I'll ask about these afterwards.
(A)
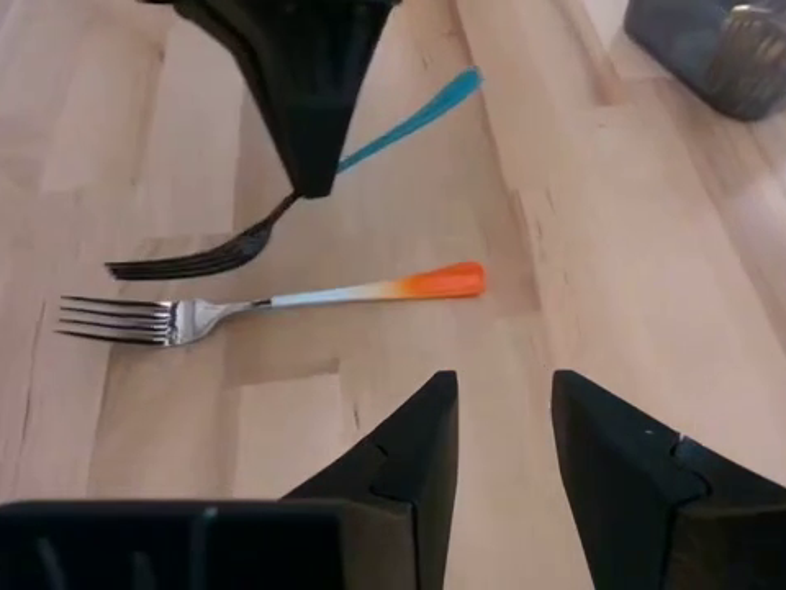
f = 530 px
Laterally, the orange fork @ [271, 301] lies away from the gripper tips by 94 millimeters left.
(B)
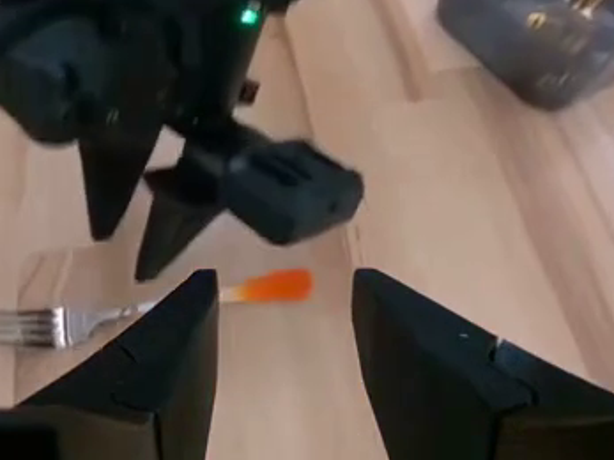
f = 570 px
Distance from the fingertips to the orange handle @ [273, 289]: 208 millimeters.
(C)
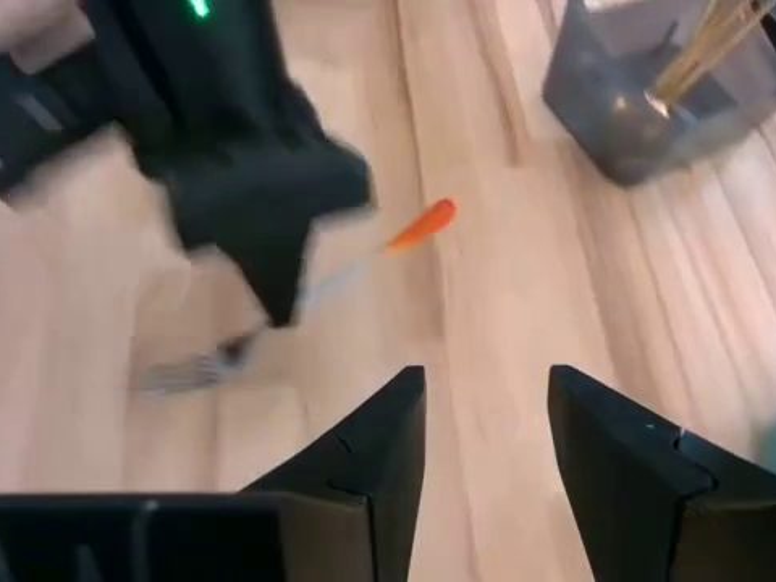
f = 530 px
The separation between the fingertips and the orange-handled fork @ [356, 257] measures 253 millimeters.
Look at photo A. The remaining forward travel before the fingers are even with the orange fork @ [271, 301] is 117 millimeters.
